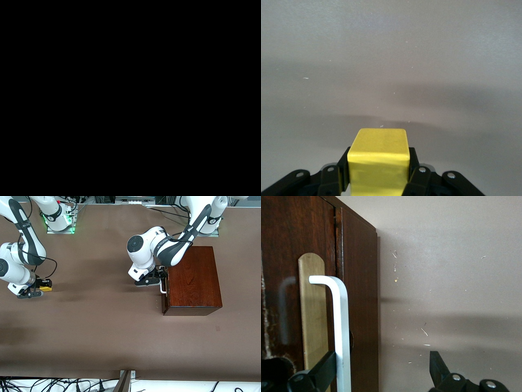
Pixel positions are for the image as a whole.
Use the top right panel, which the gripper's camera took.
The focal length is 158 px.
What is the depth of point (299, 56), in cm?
20.7
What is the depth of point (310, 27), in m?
0.20
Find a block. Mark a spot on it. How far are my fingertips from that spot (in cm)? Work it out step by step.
Where the fingertips would meet: at (382, 156), depth: about 16.4 cm
Block: at (379, 157), depth: about 12.2 cm
Ahead = object depth - fingertip depth = 12.2 - 16.4 = -4.2 cm
Right of the fingertips: about 0.0 cm
Down from the fingertips: about -1.4 cm
Straight-line distance = sqrt(ahead^2 + right^2 + down^2) = sqrt((-4.2)^2 + 0.0^2 + (-1.4)^2) = 4.4 cm
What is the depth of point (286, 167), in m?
0.26
